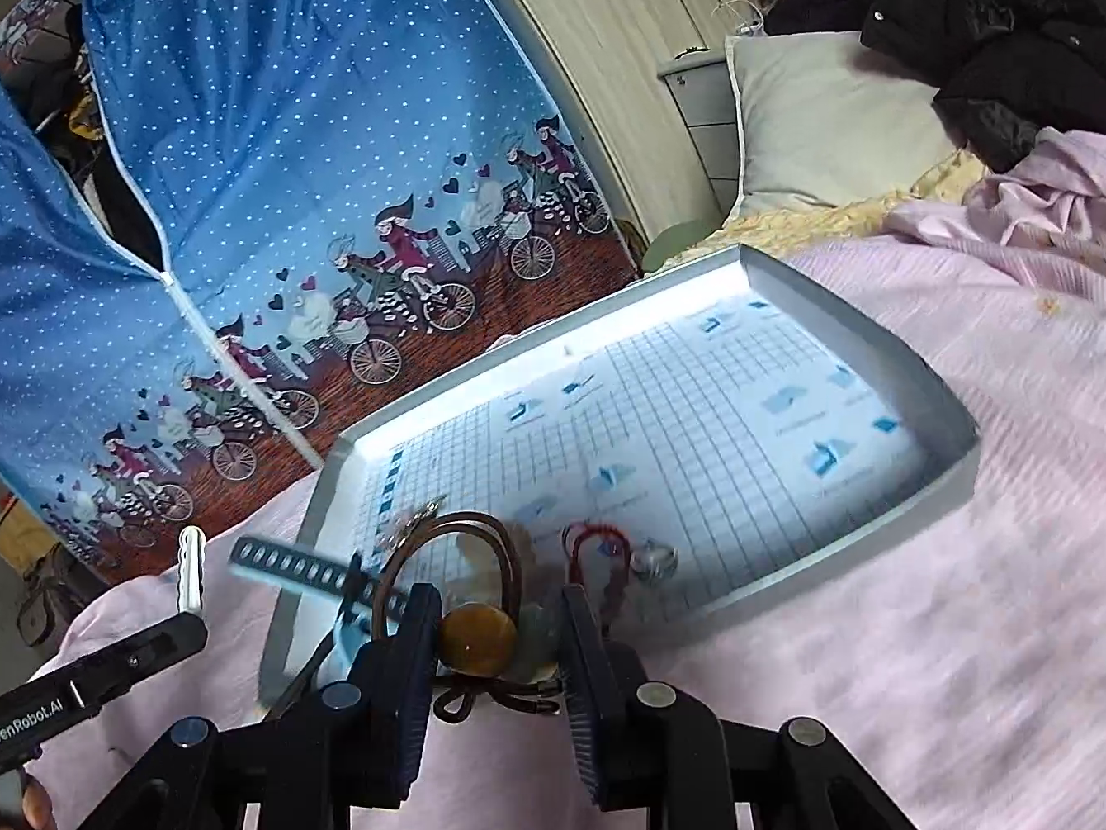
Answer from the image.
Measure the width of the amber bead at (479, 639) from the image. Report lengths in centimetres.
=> 1.8 cm
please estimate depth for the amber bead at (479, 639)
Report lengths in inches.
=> 4.4 in
